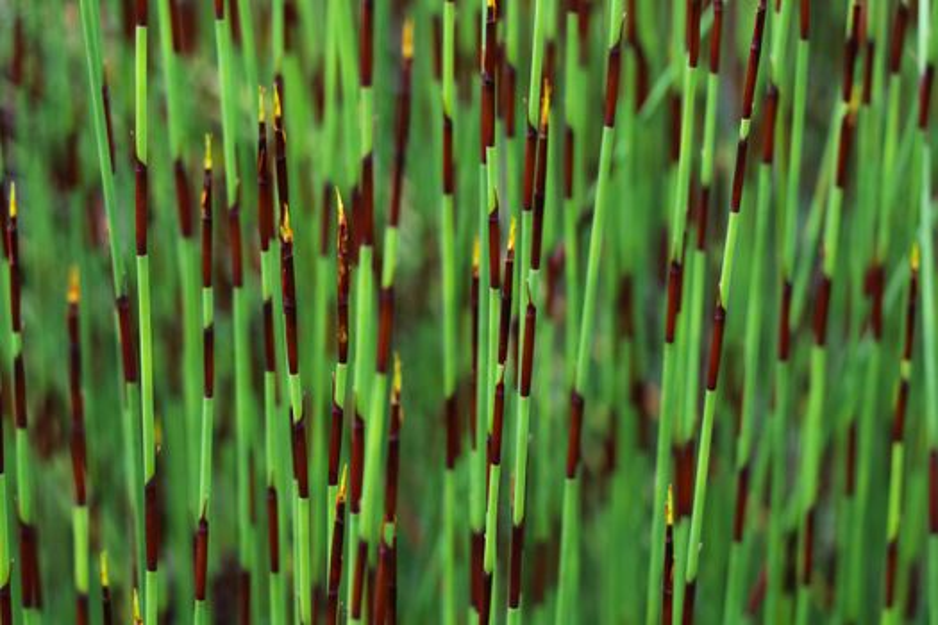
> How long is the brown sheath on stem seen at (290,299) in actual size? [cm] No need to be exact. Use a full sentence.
A ruler laid along the brown sheath on stem seen at (290,299) would read about 7 centimetres.
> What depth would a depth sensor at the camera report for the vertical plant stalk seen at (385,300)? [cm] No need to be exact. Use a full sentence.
The vertical plant stalk seen at (385,300) is at a depth of 100 centimetres.
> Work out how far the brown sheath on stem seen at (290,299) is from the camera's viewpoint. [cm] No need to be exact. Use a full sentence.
The depth of the brown sheath on stem seen at (290,299) is 93 centimetres.
